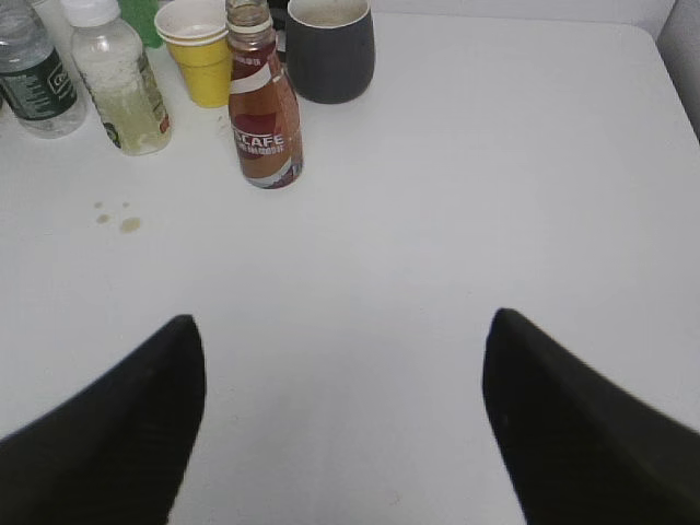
How far does the TCP still need to travel forward to reach the level of the cup at (329,32)? Give it in metres.
About 0.41 m
Aligning with the cup at (329,32). Lateral correction? Vertical correction? Give it in metres.
Left 0.01 m, up 0.05 m
